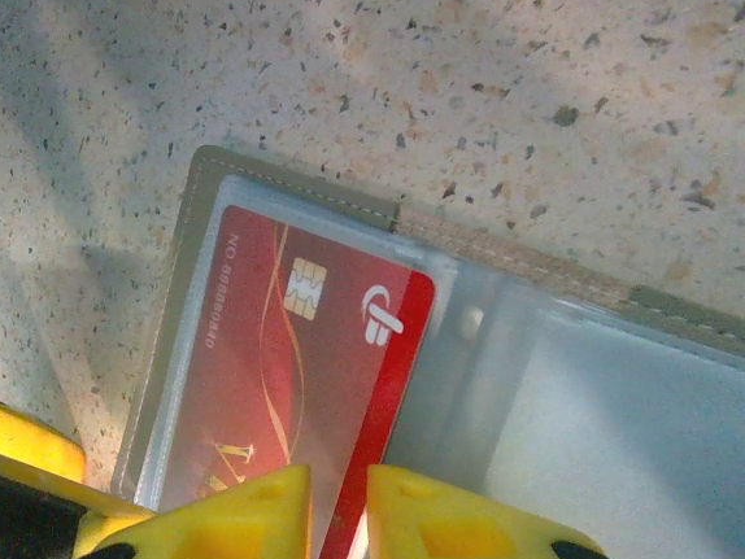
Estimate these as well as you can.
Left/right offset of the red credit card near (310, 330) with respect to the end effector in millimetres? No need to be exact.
Left 6 mm

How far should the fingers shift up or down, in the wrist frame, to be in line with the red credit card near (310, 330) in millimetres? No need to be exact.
Up 22 mm

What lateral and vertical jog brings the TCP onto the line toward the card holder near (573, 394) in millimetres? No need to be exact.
Right 35 mm / up 26 mm

